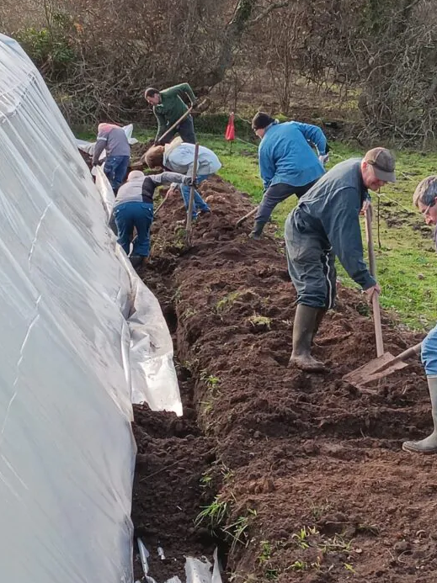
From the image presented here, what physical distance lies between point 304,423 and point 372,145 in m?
12.2

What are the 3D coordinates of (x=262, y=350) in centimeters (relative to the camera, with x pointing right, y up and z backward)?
(35, -46, -585)

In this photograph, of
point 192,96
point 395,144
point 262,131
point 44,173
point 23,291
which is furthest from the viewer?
point 395,144

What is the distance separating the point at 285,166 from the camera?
803 centimetres

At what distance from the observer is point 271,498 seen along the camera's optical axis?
4.03 m

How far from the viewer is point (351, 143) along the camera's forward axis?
16.2 meters

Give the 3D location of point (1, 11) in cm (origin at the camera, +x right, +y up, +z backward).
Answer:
(-511, 658, -1683)

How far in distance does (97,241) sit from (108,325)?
69.4 inches

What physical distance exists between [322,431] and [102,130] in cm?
637

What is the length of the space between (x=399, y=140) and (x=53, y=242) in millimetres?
12372

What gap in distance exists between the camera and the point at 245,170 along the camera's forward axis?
13328mm

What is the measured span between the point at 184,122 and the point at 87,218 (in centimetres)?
531

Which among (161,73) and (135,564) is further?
(161,73)

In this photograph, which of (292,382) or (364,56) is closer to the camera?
(292,382)

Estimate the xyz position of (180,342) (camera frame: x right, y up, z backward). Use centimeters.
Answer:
(-34, -45, -658)

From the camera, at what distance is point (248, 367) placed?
557 centimetres

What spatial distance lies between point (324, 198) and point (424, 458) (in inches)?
74.7

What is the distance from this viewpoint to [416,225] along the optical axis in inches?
401

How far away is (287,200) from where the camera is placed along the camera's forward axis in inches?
445

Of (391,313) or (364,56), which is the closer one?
(391,313)

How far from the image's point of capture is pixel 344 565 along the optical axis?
11.5 ft

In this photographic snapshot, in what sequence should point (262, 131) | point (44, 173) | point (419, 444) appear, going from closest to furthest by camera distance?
point (419, 444)
point (44, 173)
point (262, 131)

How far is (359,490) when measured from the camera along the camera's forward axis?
13.3 feet
